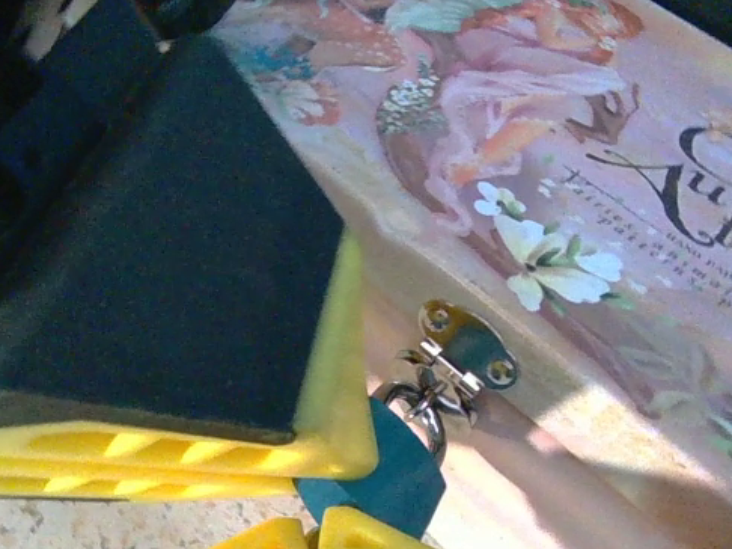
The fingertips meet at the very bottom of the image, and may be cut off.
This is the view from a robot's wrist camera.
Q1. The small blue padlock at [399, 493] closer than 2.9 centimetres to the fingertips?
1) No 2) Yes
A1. 2) Yes

